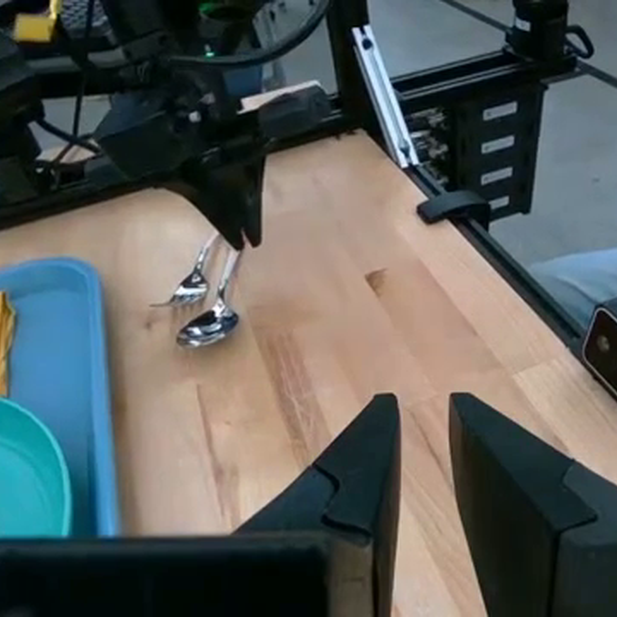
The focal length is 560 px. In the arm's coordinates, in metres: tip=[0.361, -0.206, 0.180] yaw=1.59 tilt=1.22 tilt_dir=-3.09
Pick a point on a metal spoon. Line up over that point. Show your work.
Metal spoon: pixel (211, 326)
Spot straight below the gripper: below the image
Gap right in the image ≈ -0.134 m
Gap up in the image ≈ 0.222 m
Image right, in the arm's axes = (cos(yaw), sin(yaw)) = (cos(1.59), sin(1.59)) = (-0.019, 1.000)
Image up, in the arm's axes = (-sin(yaw), cos(yaw)) = (-1.000, -0.019)
Move = gap right · image right + gap up · image up = -0.134 · (-0.019, 1.000) + 0.222 · (-1.000, -0.019) = (-0.219, -0.138) m
New position = tip + move = (0.361, -0.206) + (-0.219, -0.138) = (0.142, -0.344) m
Length of the move = √((-0.219)² + (-0.138)²) = 0.259 m
Already lined up (within 0.02 m)? 0.259 ≥ 0.02, so no
